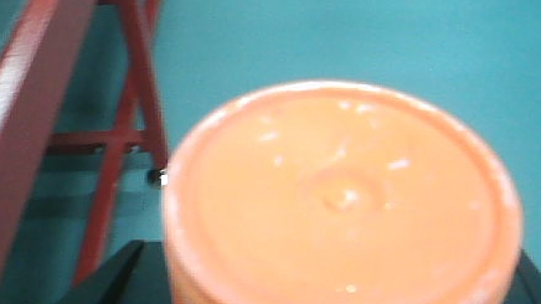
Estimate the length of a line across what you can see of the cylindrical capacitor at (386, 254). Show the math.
Real span ≈ 5.0 cm
Opposite edges: (165, 254), (519, 254)
Span in pixels = 519 - 165 = 354 px
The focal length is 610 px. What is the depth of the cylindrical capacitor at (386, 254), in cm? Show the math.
Depth = focal length * real span / span in pixels = 610 * 5.0 / 354 = 8.6 cm
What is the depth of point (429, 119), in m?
0.104
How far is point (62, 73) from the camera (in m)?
0.807
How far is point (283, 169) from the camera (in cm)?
9.8
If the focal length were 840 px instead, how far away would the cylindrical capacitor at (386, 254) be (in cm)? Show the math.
Depth = focal length * real span / span in pixels = 840 * 5.0 / 354 = 11.9 cm
